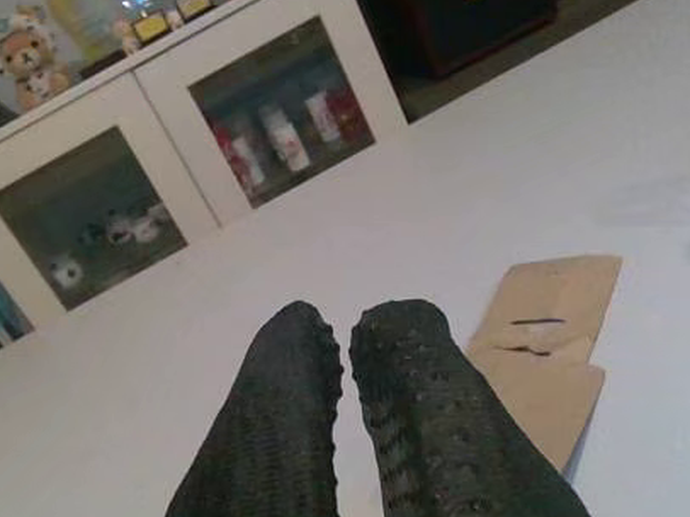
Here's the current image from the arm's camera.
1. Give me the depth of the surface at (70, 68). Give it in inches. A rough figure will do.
47 in
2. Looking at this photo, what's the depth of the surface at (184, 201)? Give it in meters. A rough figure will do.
1.06 m
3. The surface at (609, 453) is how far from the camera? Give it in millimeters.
226 mm
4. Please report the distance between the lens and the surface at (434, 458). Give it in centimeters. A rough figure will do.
7 cm
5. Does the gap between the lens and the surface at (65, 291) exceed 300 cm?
nope
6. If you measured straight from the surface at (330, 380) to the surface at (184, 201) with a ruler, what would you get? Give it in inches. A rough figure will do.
39 in
